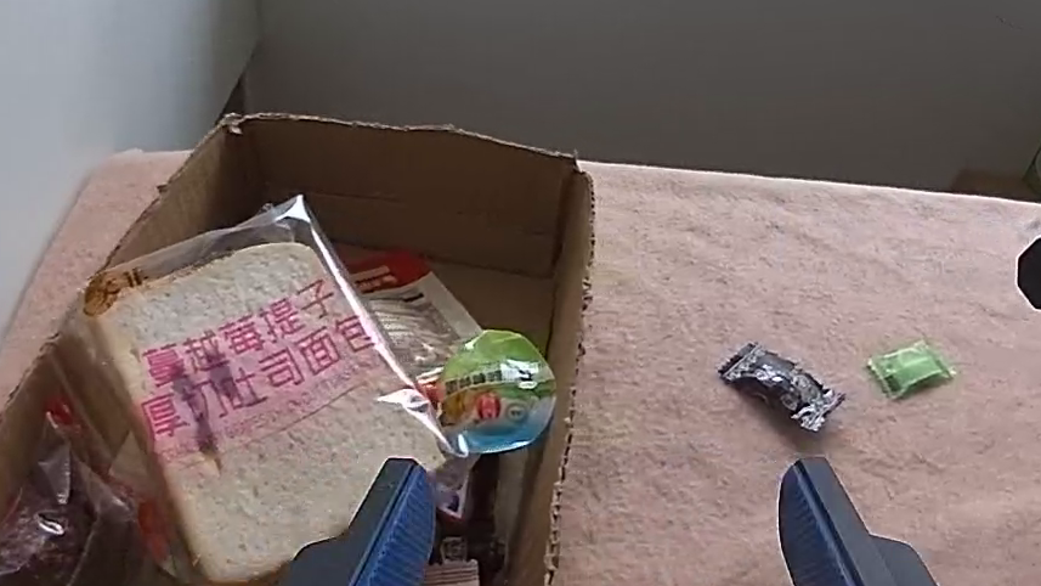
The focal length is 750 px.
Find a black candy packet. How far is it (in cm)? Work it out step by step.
Position in the image: (778, 384)
Endpoints: (732, 355), (829, 416)
Apparent size = √((829 - 732)² + (416 - 355)²) = 115 px
True size ≈ 5.0 cm
Distance = focal length × true size / apparent size = 750 × 5.0 / 115 = 32.6 cm
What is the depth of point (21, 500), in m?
0.165
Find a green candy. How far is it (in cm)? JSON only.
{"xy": [910, 371], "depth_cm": 33.8}
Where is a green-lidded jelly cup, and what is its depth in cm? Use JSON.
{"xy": [498, 401], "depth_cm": 23.4}
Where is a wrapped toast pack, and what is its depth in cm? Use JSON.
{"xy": [255, 394], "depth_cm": 19.3}
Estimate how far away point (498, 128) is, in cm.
86.9
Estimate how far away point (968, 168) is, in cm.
103.6
